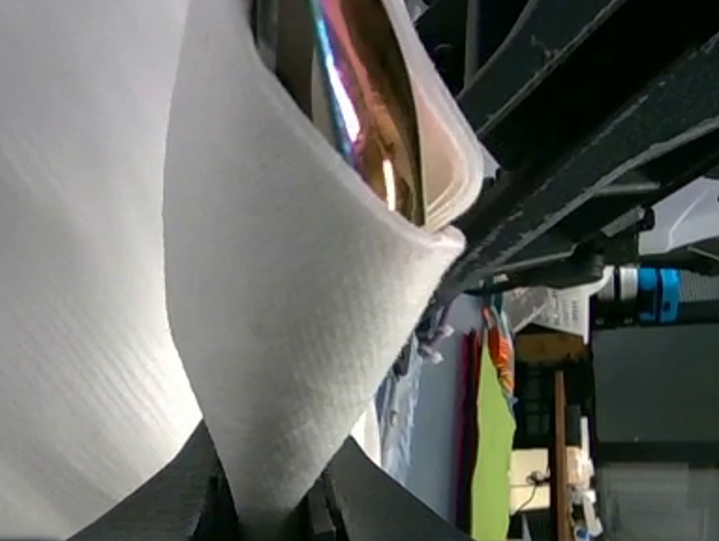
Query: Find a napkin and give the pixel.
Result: <303, 303>
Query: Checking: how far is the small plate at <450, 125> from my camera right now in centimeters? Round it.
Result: no small plate visible
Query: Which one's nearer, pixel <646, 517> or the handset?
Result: not found
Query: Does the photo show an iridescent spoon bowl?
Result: yes
